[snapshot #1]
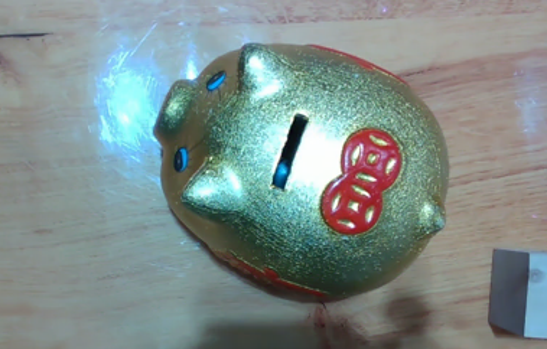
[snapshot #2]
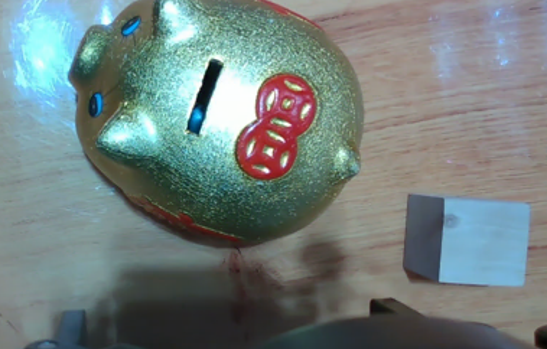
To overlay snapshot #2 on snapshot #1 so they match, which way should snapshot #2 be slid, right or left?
right
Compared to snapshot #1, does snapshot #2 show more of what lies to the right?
yes
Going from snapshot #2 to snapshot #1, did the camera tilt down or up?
up
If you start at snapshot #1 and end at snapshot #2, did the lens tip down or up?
down
